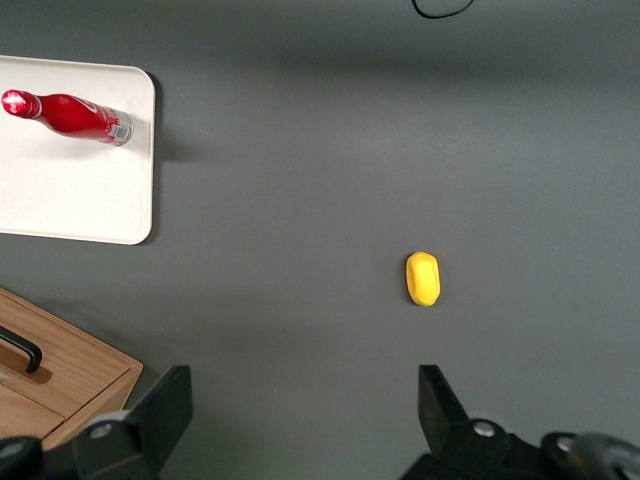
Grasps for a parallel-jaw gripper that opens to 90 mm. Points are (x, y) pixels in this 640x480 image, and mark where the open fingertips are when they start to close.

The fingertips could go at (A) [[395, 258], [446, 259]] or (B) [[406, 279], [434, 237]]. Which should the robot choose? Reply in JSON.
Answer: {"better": "A", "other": "slips"}

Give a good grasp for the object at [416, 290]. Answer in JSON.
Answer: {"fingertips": [[400, 278], [440, 275]]}

